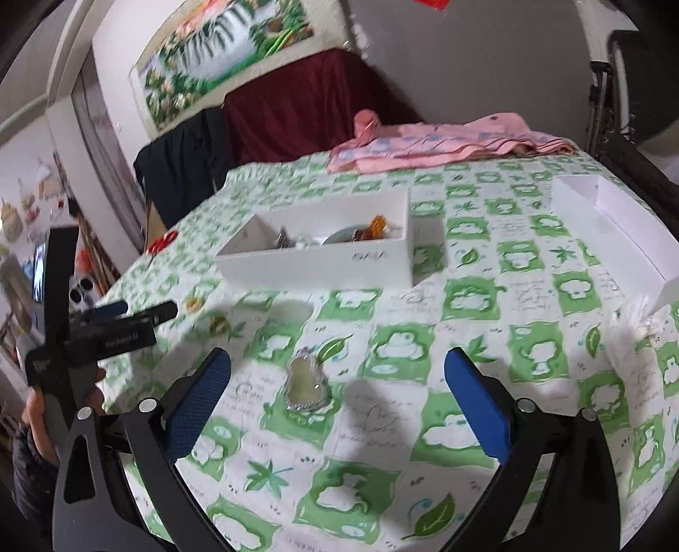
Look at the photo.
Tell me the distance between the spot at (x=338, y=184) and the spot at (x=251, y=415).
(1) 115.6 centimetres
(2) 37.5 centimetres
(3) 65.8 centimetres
(2) 37.5 centimetres
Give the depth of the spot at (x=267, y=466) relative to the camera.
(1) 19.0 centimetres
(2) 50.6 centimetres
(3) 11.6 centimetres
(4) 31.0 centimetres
(3) 11.6 centimetres
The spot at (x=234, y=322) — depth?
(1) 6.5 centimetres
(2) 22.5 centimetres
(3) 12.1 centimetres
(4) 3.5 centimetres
(2) 22.5 centimetres
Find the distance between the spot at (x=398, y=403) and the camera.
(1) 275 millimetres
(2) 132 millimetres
(2) 132 millimetres
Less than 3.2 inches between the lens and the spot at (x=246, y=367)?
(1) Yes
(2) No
(2) No
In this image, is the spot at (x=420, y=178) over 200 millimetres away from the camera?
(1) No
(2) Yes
(2) Yes
